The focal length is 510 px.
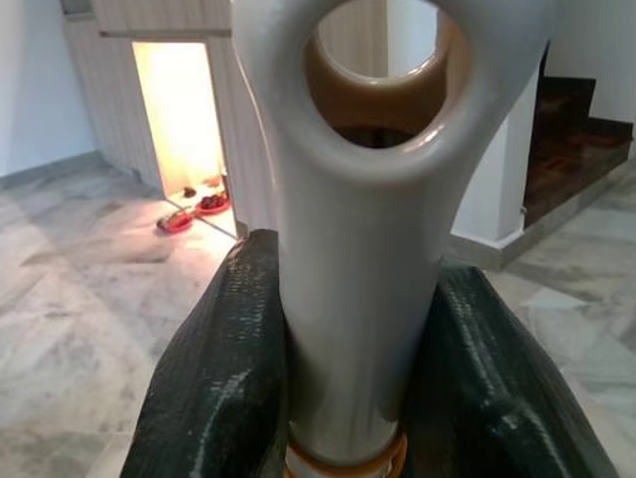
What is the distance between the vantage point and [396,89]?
2.54 inches

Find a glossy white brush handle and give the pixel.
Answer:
(380, 229)

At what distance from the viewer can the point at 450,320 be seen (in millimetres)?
72

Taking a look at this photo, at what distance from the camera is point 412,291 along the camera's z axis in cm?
6.3

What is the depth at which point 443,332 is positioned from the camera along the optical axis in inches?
2.81

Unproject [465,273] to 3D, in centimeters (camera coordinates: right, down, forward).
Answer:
(2.2, 0.5, 7.8)

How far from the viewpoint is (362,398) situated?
0.245ft

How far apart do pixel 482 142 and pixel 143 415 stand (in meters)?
0.053

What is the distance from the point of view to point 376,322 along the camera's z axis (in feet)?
0.213

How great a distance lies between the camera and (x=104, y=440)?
1.062 m

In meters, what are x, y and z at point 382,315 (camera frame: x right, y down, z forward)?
(0.008, 0.009, 0.064)

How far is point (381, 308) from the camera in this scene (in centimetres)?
6.3

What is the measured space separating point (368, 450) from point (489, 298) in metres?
0.032
